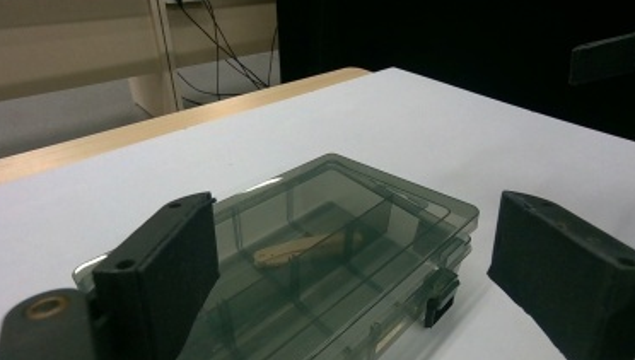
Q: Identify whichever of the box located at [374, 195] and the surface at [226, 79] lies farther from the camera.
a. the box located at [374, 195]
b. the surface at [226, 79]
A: b. the surface at [226, 79]
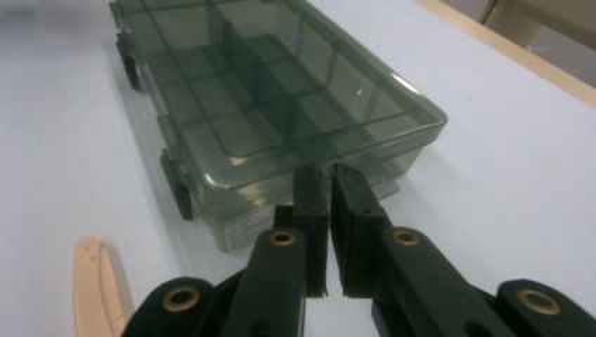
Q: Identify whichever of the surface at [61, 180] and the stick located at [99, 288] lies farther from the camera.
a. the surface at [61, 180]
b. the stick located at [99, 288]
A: a. the surface at [61, 180]
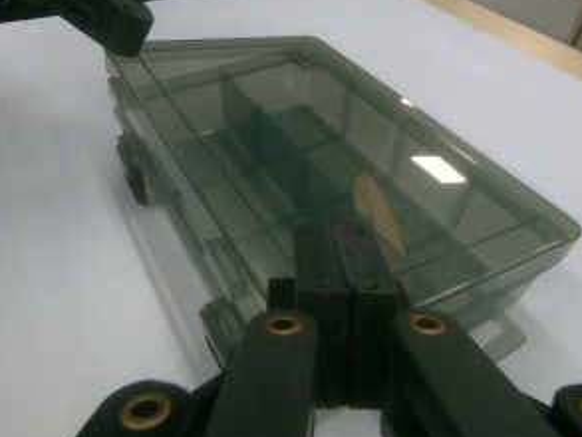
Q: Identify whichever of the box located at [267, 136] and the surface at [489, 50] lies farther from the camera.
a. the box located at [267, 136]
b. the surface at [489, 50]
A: b. the surface at [489, 50]
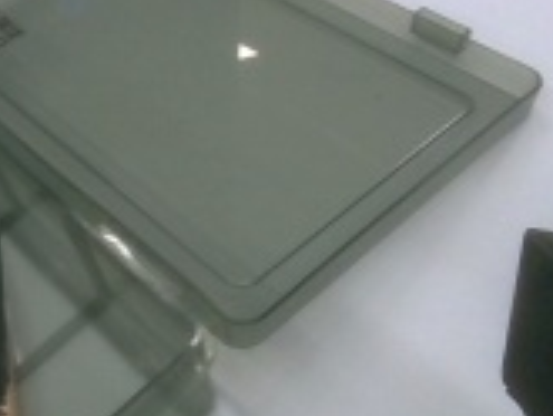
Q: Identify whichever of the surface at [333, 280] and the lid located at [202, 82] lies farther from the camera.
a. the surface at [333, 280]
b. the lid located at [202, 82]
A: b. the lid located at [202, 82]
